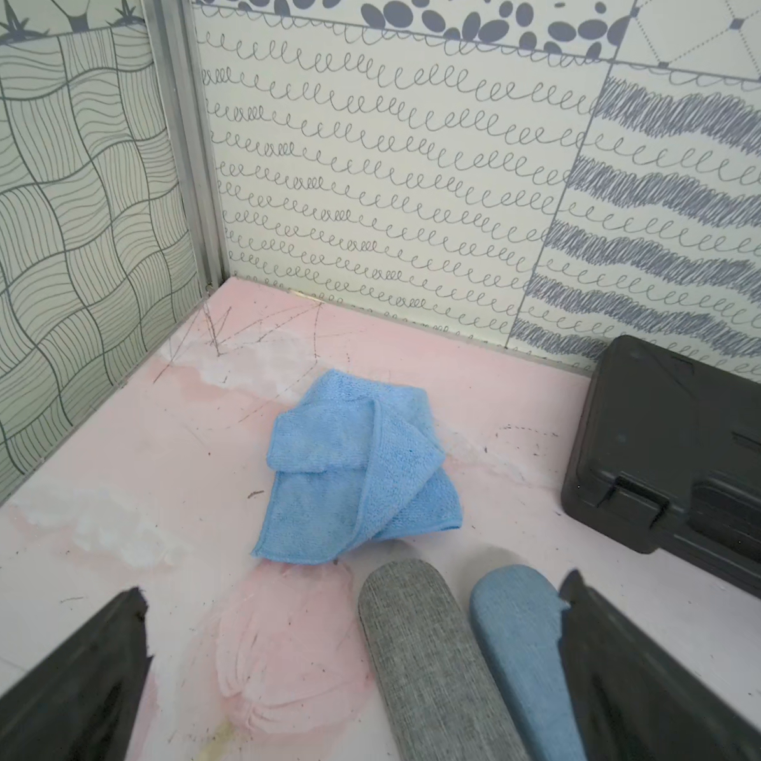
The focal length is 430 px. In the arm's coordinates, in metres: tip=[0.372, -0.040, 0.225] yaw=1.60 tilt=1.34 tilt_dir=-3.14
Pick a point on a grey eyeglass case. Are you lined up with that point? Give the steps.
Grey eyeglass case: at (428, 660)
Spot straight below the gripper: below the image
Error right in the image ≈ 0.054 m
Error up in the image ≈ 0.048 m
Image right, in the arm's axes = (cos(yaw), sin(yaw)) = (cos(1.60), sin(1.60)) = (-0.029, 1.000)
Image up, in the arm's axes = (-sin(yaw), cos(yaw)) = (-1.000, -0.029)
Move = error right × image right + error up × image up = 0.054 × (-0.029, 1.000) + 0.048 × (-1.000, -0.029) = (-0.050, 0.053) m
New position = tip + move = (0.372, -0.040) + (-0.050, 0.053) = (0.322, 0.013) m
Distance to move = √((-0.050)² + 0.053²) = 0.073 m
Lined up (within 0.02 m)? 0.073 ≥ 0.02, so no
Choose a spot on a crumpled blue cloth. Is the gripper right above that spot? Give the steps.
Crumpled blue cloth: at (355, 463)
Spot straight below the gripper: below the image
Error right in the image ≈ 0.013 m
Error up in the image ≈ 0.180 m
Image right, in the arm's axes = (cos(yaw), sin(yaw)) = (cos(1.60), sin(1.60)) = (-0.029, 1.000)
Image up, in the arm's axes = (-sin(yaw), cos(yaw)) = (-1.000, -0.029)
Move = error right × image right + error up × image up = 0.013 × (-0.029, 1.000) + 0.180 × (-1.000, -0.029) = (-0.180, 0.008) m
New position = tip + move = (0.372, -0.040) + (-0.180, 0.008) = (0.192, -0.032) m
Distance to move = √((-0.180)² + 0.008²) = 0.180 m
Lined up (within 0.02 m)? 0.180 ≥ 0.02, so no
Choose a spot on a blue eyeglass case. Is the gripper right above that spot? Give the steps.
Blue eyeglass case: at (514, 635)
Spot straight below the gripper: below the image
Error right in the image ≈ 0.110 m
Error up in the image ≈ 0.063 m
Image right, in the arm's axes = (cos(yaw), sin(yaw)) = (cos(1.60), sin(1.60)) = (-0.029, 1.000)
Image up, in the arm's axes = (-sin(yaw), cos(yaw)) = (-1.000, -0.029)
Move = error right × image right + error up × image up = 0.110 × (-0.029, 1.000) + 0.063 × (-1.000, -0.029) = (-0.066, 0.108) m
New position = tip + move = (0.372, -0.040) + (-0.066, 0.108) = (0.306, 0.068) m
Distance to move = √((-0.066)² + 0.108²) = 0.127 m
Lined up (within 0.02 m)? 0.127 ≥ 0.02, so no
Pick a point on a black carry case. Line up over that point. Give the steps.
Black carry case: at (744, 495)
Spot straight below the gripper: below the image
Error right in the image ≈ 0.289 m
Error up in the image ≈ 0.140 m
Image right, in the arm's axes = (cos(yaw), sin(yaw)) = (cos(1.60), sin(1.60)) = (-0.029, 1.000)
Image up, in the arm's axes = (-sin(yaw), cos(yaw)) = (-1.000, -0.029)
Move = error right × image right + error up × image up = 0.289 × (-0.029, 1.000) + 0.140 × (-1.000, -0.029) = (-0.148, 0.285) m
New position = tip + move = (0.372, -0.040) + (-0.148, 0.285) = (0.224, 0.245) m
Distance to move = √((-0.148)² + 0.285²) = 0.321 m
Lined up before moving (within 0.02 m)? 0.321 ≥ 0.02, so no
